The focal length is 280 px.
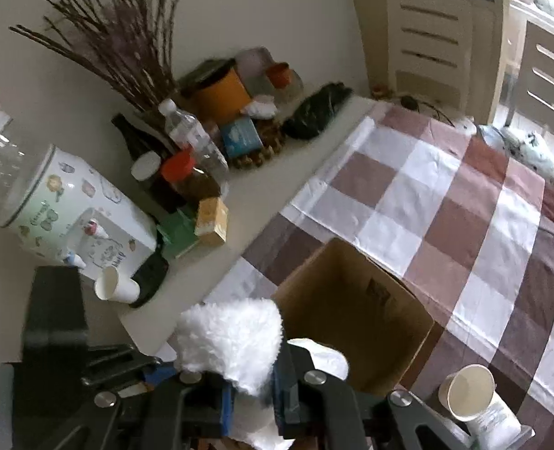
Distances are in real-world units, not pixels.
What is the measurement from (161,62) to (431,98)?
1.071m

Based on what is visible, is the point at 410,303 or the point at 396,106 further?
the point at 396,106

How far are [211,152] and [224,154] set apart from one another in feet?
0.216

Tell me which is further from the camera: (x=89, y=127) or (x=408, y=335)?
(x=89, y=127)

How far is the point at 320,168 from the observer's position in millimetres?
552

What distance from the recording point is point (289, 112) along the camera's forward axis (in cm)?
67.2

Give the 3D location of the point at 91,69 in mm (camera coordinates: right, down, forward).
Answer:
(-325, -296, 368)

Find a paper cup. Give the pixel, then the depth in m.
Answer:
[470, 393], 0.260 m

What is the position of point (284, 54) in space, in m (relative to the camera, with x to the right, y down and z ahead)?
(0.038, -0.586, 0.829)

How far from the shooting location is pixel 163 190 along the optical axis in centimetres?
55.4

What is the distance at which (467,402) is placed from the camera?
10.02 inches

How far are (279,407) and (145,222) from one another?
0.566 metres

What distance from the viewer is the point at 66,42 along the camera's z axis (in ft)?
1.028

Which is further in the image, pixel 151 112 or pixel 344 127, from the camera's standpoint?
pixel 344 127

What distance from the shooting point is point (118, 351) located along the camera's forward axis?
0.182 meters

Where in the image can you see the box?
(351, 297)

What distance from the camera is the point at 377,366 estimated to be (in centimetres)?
34.1

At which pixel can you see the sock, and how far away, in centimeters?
[233, 338], 8.5 centimeters

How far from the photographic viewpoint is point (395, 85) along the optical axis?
1084 mm

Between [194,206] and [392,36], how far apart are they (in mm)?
1052
